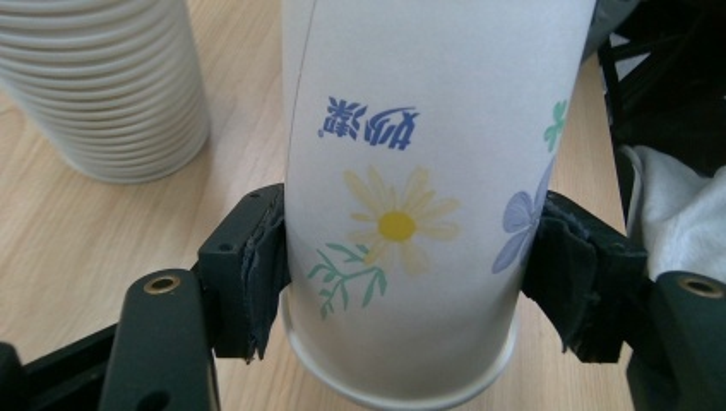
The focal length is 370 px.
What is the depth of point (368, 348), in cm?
8.1
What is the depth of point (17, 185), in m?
0.167
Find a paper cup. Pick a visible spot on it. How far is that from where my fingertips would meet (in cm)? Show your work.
Where the fingertips would meet: at (396, 212), depth: about 11.2 cm
Paper cup: at (411, 223), depth: about 6.8 cm
Ahead = object depth - fingertip depth = 6.8 - 11.2 = -4.4 cm
Right of the fingertips: about -0.1 cm
Down from the fingertips: about 0.1 cm
Distance = sqrt(ahead^2 + right^2 + down^2) = sqrt((-4.4)^2 + (-0.1)^2 + 0.1^2) = 4.4 cm
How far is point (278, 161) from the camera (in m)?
0.202
